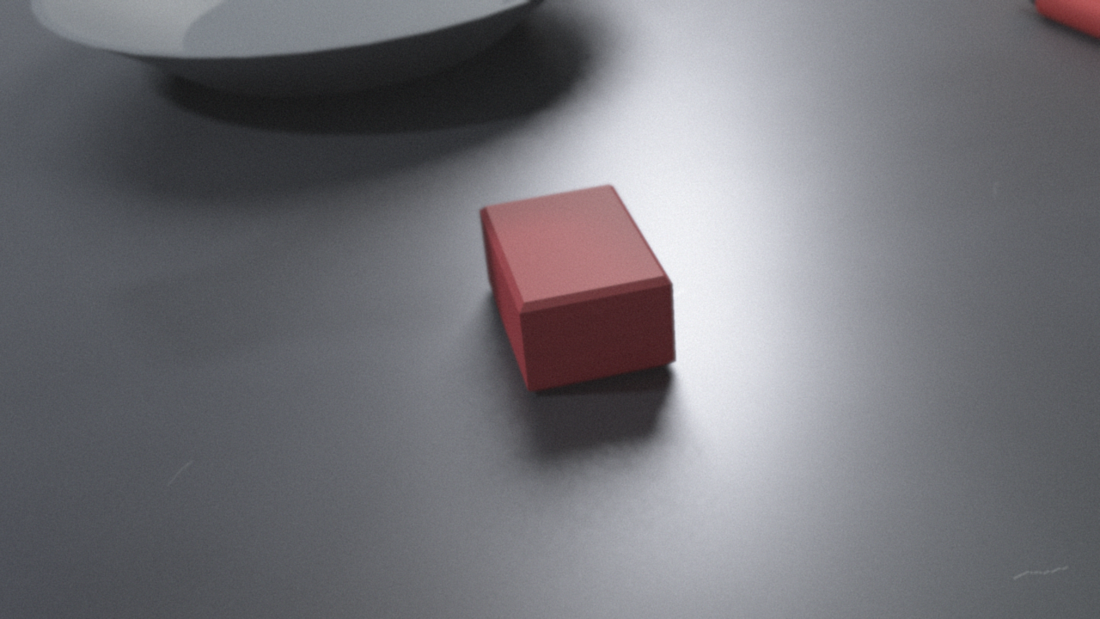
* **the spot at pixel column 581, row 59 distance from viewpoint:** 0.351 m
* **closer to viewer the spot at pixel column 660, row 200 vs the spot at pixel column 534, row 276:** The spot at pixel column 534, row 276
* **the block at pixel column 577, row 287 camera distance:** 0.216 m
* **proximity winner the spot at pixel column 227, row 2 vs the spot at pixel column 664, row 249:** The spot at pixel column 664, row 249
